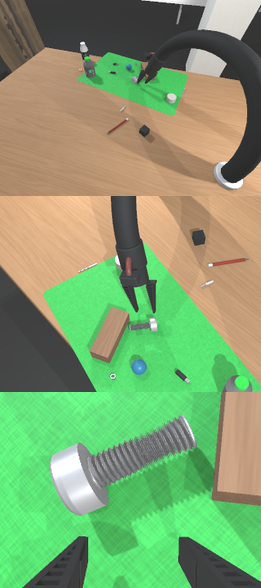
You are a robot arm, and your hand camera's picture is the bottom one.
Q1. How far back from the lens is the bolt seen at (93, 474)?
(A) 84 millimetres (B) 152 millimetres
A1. B

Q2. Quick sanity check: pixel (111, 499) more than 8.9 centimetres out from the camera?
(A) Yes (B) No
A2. A

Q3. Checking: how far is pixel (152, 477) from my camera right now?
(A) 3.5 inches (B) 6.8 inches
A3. B

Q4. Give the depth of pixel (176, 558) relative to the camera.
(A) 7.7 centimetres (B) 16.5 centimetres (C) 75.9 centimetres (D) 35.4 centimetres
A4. B

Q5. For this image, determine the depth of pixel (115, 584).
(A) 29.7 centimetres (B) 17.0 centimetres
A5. B

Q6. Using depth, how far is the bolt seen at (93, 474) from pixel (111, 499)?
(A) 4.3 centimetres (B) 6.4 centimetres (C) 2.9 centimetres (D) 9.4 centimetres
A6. C

